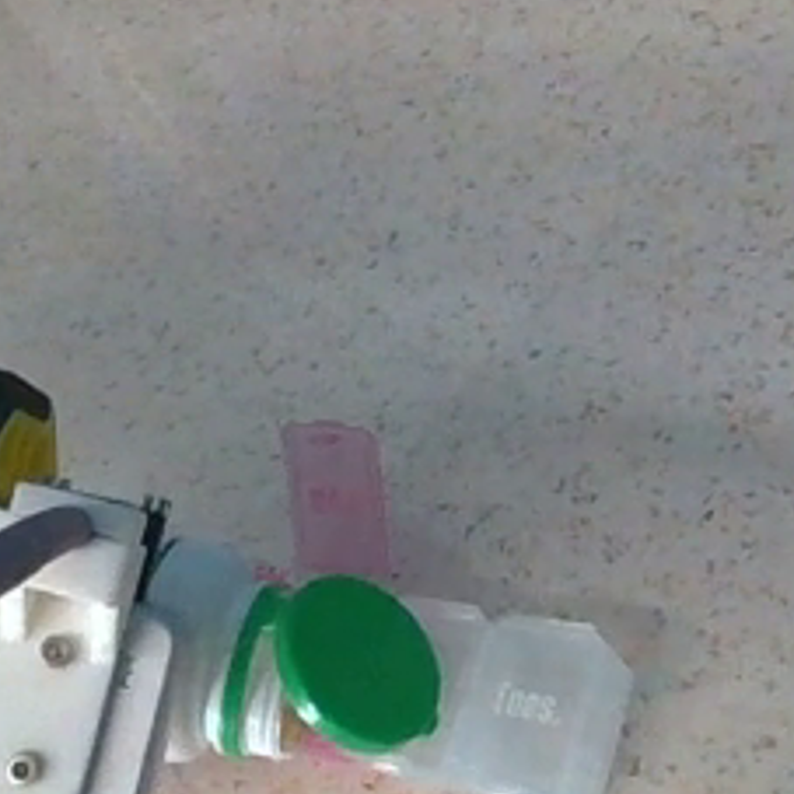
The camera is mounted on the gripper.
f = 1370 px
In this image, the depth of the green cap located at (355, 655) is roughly 28.1 cm.
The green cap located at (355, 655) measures 3.3 cm across.
